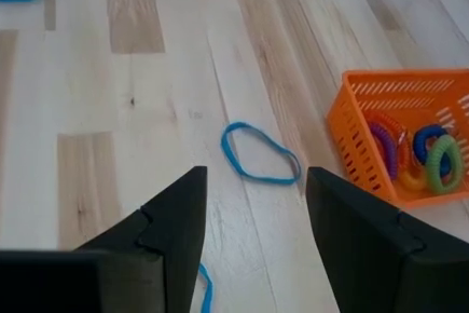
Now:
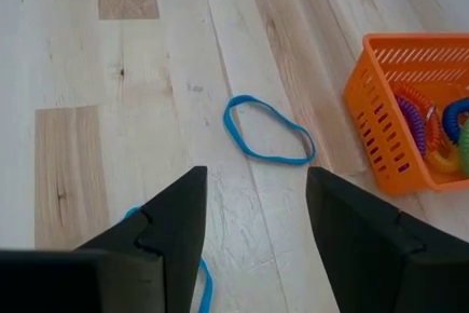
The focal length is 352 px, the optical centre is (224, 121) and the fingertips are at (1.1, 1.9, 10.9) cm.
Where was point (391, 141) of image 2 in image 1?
[367, 164]
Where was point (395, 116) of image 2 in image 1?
[368, 142]
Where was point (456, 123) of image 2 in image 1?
[424, 147]
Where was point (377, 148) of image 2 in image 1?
[355, 169]
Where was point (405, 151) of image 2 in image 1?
[377, 173]
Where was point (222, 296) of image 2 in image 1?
[221, 300]
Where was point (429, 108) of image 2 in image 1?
[401, 133]
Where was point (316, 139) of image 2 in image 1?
[302, 161]
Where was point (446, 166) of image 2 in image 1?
[416, 185]
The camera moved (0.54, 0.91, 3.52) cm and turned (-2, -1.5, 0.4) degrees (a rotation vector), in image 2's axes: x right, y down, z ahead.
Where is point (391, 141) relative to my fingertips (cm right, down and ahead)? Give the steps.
In image 1: (367, 164)
Lens distortion: small, but there's too little parallax to triangulate reliably
Estimated depth ≈ 22.8 cm
Right of the camera = (x − centre x) × depth / focal length = (391 − 224) × 22.8 / 352 = 10.8 cm
Down from the camera = (y − centre y) × depth / focal length = (141 − 121) × 22.8 / 352 = 1.3 cm
From the fingertips = (right, down, depth) − fingertips = (10.8, 1.3, 22.8) − (1.1, 1.9, 10.9) = (9.7, -0.6, 11.9) cm
Between the fingers? no
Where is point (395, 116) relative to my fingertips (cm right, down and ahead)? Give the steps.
In image 1: (368, 142)
Lens distortion: small
With the camera's turn undone = (368, 142) rotated by (2, 1.5, -0.4) degrees = (379, 129)
Shift in x = 379 − 395 = -16 px
Pixels from centre = 379 − 224 = 155 px
Depth = (focal length × move right − pixels from centre × move ahead) / shift = (352 × 0.54 − 155 × 3.52) / (-16) = (190.08 − 545.6) / (-16) = -355.52 / (-16) = 22.2 cm
Right of the camera = (x − centre x) × depth / focal length = (395 − 224) × 22.2 / 352 = 10.8 cm
Down from the camera = (y − centre y) × depth / focal length = (116 − 121) × 22.2 / 352 = -0.3 cm
From the fingertips = (right, down, depth) − fingertips = (10.8, -0.3, 22.2) − (1.1, 1.9, 10.9) = (9.7, -2.2, 11.3) cm
Between the fingers? no
